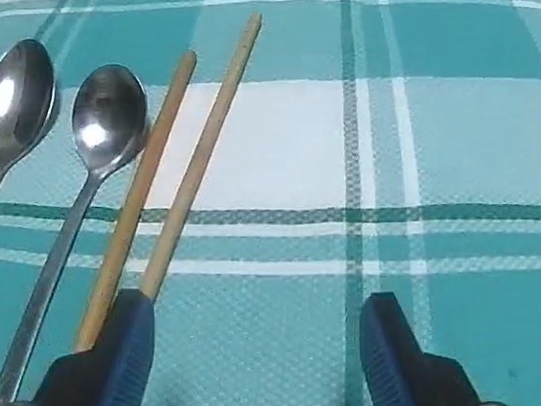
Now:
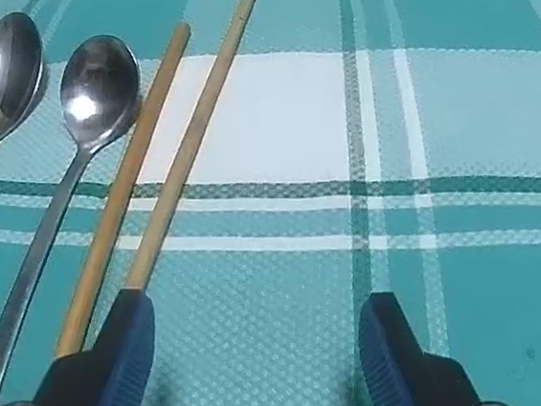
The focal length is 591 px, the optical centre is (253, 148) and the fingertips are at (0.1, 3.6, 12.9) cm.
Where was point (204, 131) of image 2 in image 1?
[209, 157]
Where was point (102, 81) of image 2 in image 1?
[112, 110]
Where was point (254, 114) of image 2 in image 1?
[257, 142]
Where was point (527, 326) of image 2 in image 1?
[510, 348]
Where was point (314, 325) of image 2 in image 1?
[308, 345]
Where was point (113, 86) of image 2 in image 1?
[122, 114]
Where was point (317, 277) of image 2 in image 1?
[312, 300]
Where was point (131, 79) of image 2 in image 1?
[139, 107]
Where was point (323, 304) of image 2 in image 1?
[317, 327]
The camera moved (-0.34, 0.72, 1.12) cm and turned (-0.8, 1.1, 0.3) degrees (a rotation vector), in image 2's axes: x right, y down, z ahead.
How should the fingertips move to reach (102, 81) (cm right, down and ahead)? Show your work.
Same point in image 1: (112, 110)
Lens distortion: small
With the camera's turn undone = (112, 110) rotated by (0.8, -1.1, -0.3) degrees = (100, 102)
Shift in y = 102 - 81 = 21 px
Pixels from centre = 102 - 148 = -46 px
Depth = (focal length × move down - pixels from centre × move ahead) / shift = (591 × 0.72 - (-46) × 1.12) / 21 = (425.52 - (-51.52)) / 21 = 477.04 / 21 = 22.7 cm
Right of the camera ≈ -6.0 cm
Down from the camera ≈ -2.6 cm
Offset = (right, down, depth) - fingertips = (-6.0, -2.6, 22.7) - (0.1, 3.6, 12.9) = (-6.1, -6.2, 9.8) cm
Between the fingers? no
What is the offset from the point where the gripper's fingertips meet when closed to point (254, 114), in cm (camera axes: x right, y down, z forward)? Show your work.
Same point in image 1: (257, 142)
Lens distortion: small
With the camera's turn undone = (257, 142) rotated by (0.8, -1.1, -0.3) degrees = (246, 134)
Shift in y = 134 - 114 = 20 px
Pixels from centre = 134 - 148 = -14 px
Depth = (focal length × move down - pixels from centre × move ahead) / shift = (591 × 0.72 - (-14) × 1.12) / 20 = (425.52 - (-15.68)) / 20 = 441.2 / 20 = 22.1 cm
Right of the camera = (x - centre x) × depth / focal length = (254 - 253) × 22.1 / 591 = 0.0 cm
Down from the camera = (y - centre y) × depth / focal length = (114 - 148) × 22.1 / 591 = -1.3 cm
Offset = (right, down, depth) - fingertips = (0.0, -1.3, 22.1) - (0.1, 3.6, 12.9) = (-0.1, -4.9, 9.2) cm
Between the fingers? no
